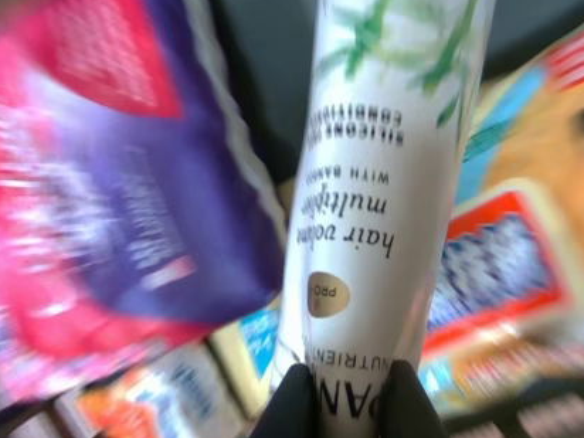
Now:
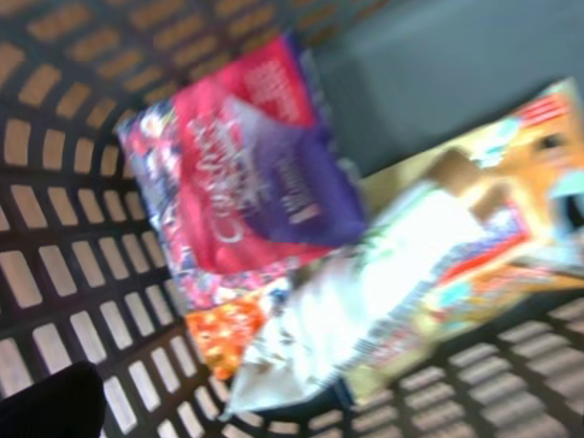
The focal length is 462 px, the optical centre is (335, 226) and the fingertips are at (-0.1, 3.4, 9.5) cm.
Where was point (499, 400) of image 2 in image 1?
out of view
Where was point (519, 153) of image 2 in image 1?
[548, 139]
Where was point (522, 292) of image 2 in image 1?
[542, 380]
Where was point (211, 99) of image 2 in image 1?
[3, 68]
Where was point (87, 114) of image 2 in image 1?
out of view
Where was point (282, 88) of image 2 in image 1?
[124, 49]
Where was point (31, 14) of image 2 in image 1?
out of view
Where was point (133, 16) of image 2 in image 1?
out of view
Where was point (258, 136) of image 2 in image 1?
[85, 136]
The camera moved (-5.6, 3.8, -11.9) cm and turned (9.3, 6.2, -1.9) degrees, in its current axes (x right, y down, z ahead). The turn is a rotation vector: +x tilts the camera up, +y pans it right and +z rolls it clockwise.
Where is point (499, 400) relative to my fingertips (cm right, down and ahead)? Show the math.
Same point in image 1: out of view, so can't triangulate
Estimated depth ≈ 24.3 cm
Right of the camera = (x - centre x) * depth / focal length = (499 - 335) * 24.3 / 462 = 8.6 cm
Down from the camera = (y - centre y) * depth / focal length = (400 - 226) * 24.3 / 462 = 9.2 cm
Offset = (right, down, depth) - fingertips = (8.6, 9.2, 24.3) - (-0.1, 3.4, 9.5) = (8.7, 5.8, 14.8) cm
Between the fingers? no
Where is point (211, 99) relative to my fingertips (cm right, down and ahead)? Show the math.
Same point in image 1: (3, 68)
Lens distortion: small
With the camera's turn undone = (3, 68) rotated by (-9.3, -6.2, 1.9) degrees = (-57, 126)
Disparity in x = -57 - 211 = -268 px
Pixels from centre = -57 - 335 = -392 px
Depth = (focal length * move right - pixels from centre * move ahead) / disparity = (462 * (-5.6) - (-392) * (-11.9)) / (-268) = (-2587.2 - 4664.8) / (-268) = -7252 / (-268) = 27.1 cm
Right of the camera = (x - centre x) * depth / focal length = (211 - 335) * 27.1 / 462 = -7.3 cm
Down from the camera = (y - centre y) * depth / focal length = (99 - 226) * 27.1 / 462 = -7.4 cm
Offset = (right, down, depth) - fingertips = (-7.3, -7.4, 27.1) - (-0.1, 3.4, 9.5) = (-7.2, -10.8, 17.6) cm
Between the fingers? no
